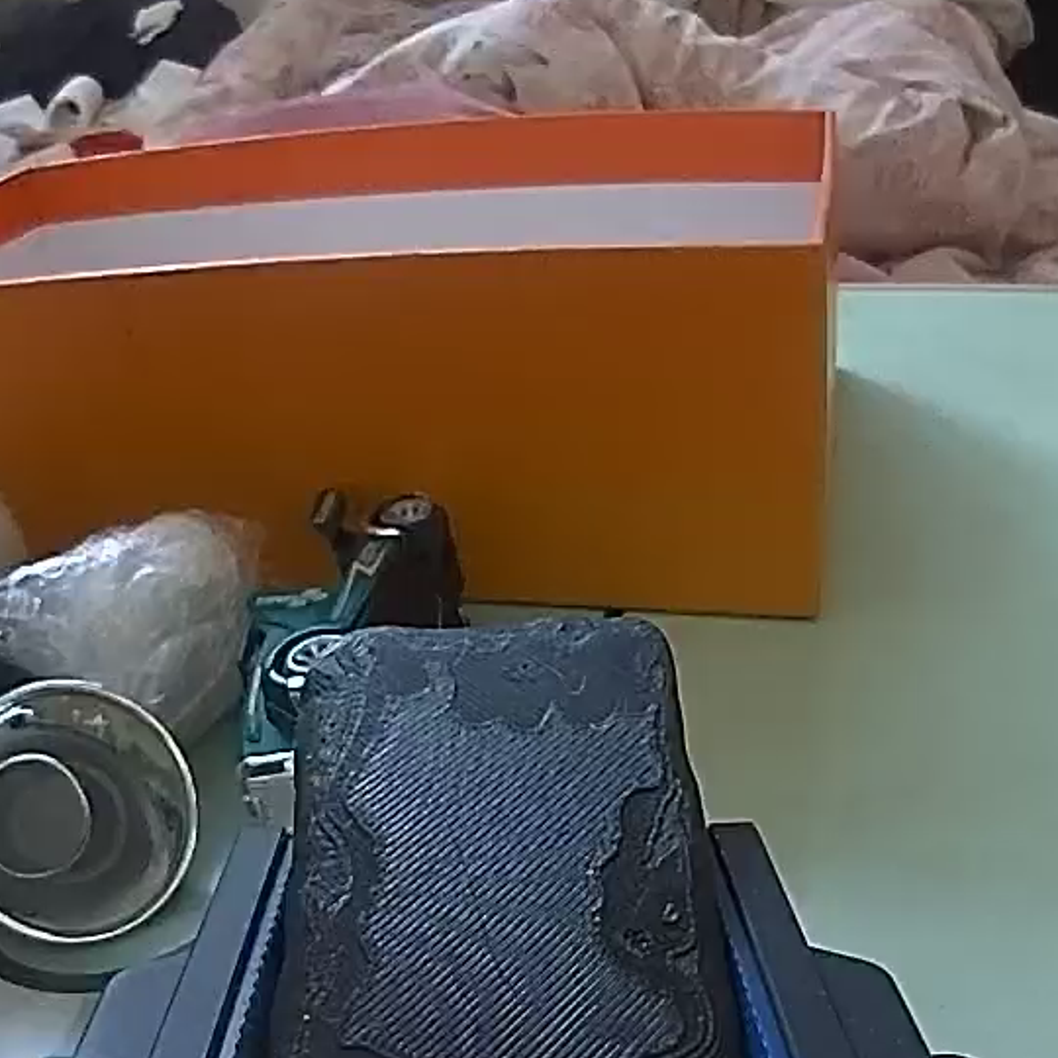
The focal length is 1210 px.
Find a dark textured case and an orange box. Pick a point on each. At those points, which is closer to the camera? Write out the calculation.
Dark textured case: at (510, 982), depth ≈ 9.1 cm
Orange box: at (565, 328), depth ≈ 19.2 cm
Comparison: 9.1 < 19.2
Closer: dark textured case
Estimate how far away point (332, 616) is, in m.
0.177
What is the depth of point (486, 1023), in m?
0.088
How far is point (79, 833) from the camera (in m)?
0.156
